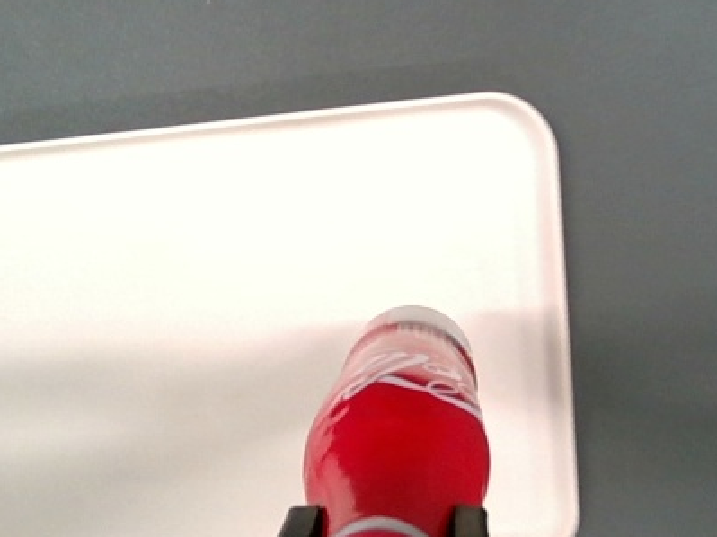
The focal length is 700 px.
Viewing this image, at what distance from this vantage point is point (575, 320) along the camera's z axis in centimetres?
37.5

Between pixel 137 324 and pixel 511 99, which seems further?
pixel 137 324

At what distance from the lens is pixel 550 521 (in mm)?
385

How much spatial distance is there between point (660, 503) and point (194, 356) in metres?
0.283

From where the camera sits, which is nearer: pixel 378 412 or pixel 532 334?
pixel 378 412

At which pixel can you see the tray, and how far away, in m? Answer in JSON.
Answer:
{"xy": [110, 343], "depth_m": 0.403}

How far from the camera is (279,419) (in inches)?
15.67

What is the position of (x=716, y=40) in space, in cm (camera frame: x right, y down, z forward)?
(18.3, -11.7, 34.5)

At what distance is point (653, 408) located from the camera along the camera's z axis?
1.234 feet

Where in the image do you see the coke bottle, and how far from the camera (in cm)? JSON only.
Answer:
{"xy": [394, 444], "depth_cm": 16.4}

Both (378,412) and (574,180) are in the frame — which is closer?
(378,412)

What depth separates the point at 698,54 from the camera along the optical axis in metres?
0.347

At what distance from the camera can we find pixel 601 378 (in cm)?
37.8

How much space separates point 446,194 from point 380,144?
0.144 feet

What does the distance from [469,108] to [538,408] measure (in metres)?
0.168

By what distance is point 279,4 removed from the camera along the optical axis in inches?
14.54

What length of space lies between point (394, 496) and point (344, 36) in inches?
10.95

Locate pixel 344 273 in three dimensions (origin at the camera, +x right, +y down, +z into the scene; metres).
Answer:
(-0.007, 0.003, 0.381)

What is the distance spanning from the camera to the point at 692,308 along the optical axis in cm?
36.5
